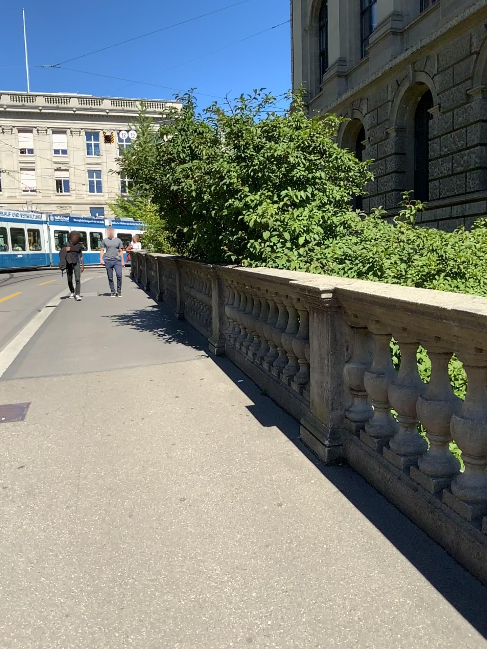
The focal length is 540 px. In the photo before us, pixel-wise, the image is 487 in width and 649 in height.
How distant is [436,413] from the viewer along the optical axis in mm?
2389

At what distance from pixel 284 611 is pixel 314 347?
5.48 ft

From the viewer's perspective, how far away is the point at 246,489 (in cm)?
292

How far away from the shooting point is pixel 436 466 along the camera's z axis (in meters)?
2.43

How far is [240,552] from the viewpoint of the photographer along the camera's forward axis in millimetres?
2334

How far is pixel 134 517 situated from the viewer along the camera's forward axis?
2.68m

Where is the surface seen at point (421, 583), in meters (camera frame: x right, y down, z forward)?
(0.68, 1.00, 2.08)

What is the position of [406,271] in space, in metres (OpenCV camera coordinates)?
(1.41, -0.45, 4.72)

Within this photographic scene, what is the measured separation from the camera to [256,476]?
306 cm

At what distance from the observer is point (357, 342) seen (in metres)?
3.16

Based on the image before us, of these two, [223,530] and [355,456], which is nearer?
[223,530]

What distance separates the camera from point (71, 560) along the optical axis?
2.35 meters

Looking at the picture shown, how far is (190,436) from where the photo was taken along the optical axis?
374 cm

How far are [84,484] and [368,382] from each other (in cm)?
169

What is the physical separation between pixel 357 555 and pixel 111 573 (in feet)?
3.37

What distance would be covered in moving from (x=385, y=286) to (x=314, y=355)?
870 mm

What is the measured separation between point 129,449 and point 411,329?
2.04 m

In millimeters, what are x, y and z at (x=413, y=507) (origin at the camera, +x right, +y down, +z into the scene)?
(773, 844, 2475)

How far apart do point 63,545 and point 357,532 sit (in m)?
1.34
